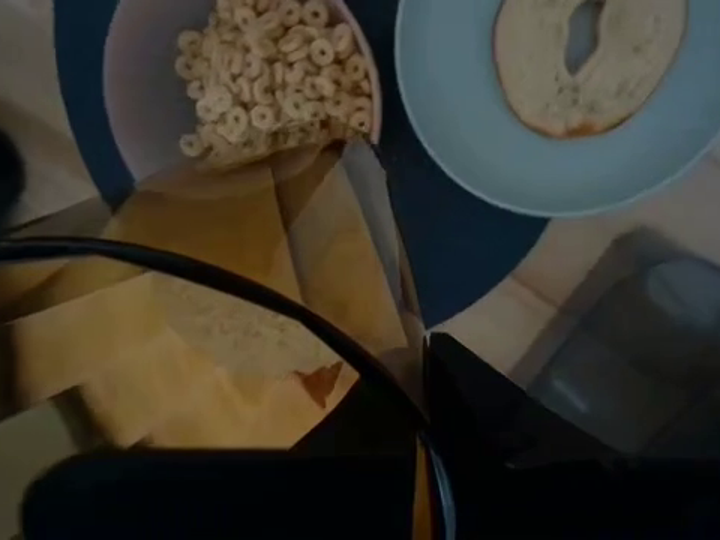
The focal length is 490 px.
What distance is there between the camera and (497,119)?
0.292 meters

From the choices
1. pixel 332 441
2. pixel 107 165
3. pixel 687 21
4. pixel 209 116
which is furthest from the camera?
pixel 107 165

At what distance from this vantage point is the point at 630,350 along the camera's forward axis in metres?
0.334

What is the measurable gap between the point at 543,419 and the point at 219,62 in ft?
0.981

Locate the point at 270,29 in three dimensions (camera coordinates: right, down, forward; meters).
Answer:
(-0.052, -0.142, 0.290)

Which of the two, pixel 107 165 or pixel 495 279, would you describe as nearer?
pixel 495 279

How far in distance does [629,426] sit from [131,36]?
42.7 cm

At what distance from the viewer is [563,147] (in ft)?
0.940

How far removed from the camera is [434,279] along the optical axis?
35.4 cm

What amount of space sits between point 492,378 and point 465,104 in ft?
0.816

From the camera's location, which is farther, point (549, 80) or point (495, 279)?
point (495, 279)

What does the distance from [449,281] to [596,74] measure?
0.162 meters

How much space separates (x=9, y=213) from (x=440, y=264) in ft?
1.262

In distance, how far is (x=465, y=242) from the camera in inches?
13.31

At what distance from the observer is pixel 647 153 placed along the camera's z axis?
10.65 inches

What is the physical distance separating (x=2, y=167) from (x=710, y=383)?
57.2 centimetres

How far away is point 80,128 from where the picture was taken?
39.1 centimetres

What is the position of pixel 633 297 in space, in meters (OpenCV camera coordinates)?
(0.188, 0.019, 0.321)

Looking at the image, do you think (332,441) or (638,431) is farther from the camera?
(638,431)

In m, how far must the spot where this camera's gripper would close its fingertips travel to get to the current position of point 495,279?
0.247

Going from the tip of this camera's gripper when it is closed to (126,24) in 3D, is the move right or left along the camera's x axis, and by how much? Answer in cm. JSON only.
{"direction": "left", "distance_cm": 15.0}

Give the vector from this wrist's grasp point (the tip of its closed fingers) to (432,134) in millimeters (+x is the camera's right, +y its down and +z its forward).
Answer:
(29, -103, 187)

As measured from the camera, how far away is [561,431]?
0.062 metres

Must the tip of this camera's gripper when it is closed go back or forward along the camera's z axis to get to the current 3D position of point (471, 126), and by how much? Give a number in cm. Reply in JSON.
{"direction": "forward", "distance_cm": 18.7}

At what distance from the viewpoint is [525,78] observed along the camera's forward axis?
0.877 feet

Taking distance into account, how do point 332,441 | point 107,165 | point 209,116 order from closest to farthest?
point 332,441 < point 209,116 < point 107,165

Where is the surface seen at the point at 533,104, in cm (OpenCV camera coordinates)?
(9.8, -9.4, 26.9)
